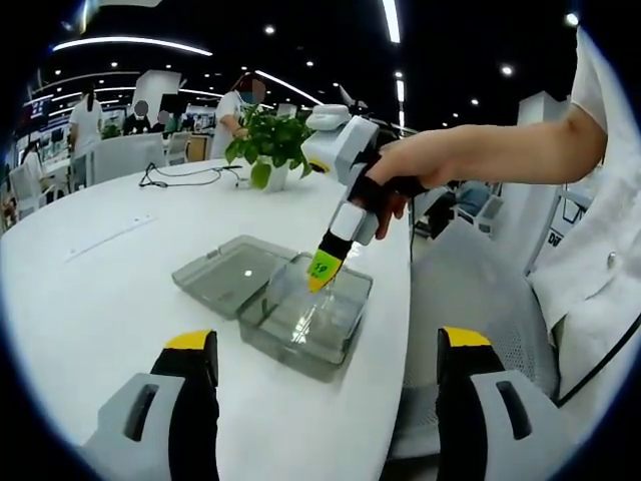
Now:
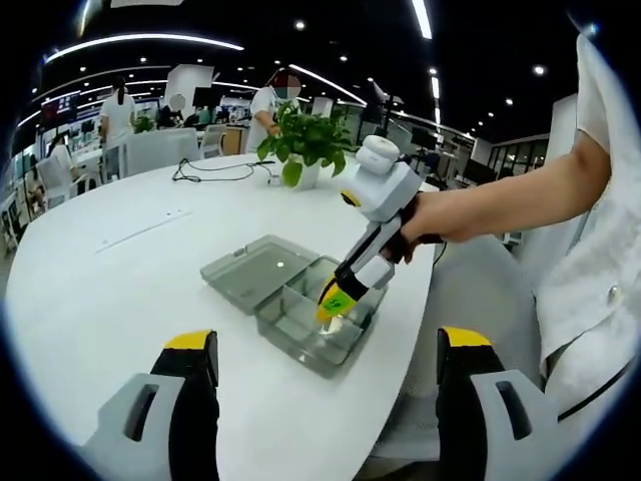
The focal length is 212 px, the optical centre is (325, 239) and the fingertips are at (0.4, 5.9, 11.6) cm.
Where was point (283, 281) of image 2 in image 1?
[264, 280]
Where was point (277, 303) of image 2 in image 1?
[259, 304]
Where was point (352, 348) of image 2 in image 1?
[345, 346]
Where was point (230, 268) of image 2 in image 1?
[205, 271]
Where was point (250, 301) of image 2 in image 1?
[230, 304]
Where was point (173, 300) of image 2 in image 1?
[146, 308]
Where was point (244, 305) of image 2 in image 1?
[224, 309]
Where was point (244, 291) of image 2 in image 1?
[222, 294]
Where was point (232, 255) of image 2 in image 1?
[206, 257]
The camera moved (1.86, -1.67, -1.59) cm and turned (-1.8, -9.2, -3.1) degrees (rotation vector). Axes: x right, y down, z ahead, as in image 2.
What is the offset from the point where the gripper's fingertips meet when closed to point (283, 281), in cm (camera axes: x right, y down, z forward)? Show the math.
In image 1: (264, 280)
Lens distortion: too large to triangulate
Depth by eye ≈ 29.9 cm
Right of the camera = (x - centre x) · depth / focal length = (283 - 325) · 29.9 / 212 = -5.9 cm
Down from the camera = (y - centre y) · depth / focal length = (281 - 239) · 29.9 / 212 = 5.9 cm
Offset = (right, down, depth) - fingertips = (-5.9, 5.9, 29.9) - (0.4, 5.9, 11.6) = (-6.3, 0.0, 18.3) cm
Between the fingers? no
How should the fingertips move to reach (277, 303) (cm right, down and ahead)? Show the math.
In image 1: (259, 304)
Lens distortion: too large to triangulate
Depth by eye ≈ 26.1 cm
Right of the camera ≈ -6.1 cm
Down from the camera ≈ 8.3 cm
Offset = (right, down, depth) - fingertips = (-6.1, 8.3, 26.1) - (0.4, 5.9, 11.6) = (-6.5, 2.4, 14.5) cm
Between the fingers? no
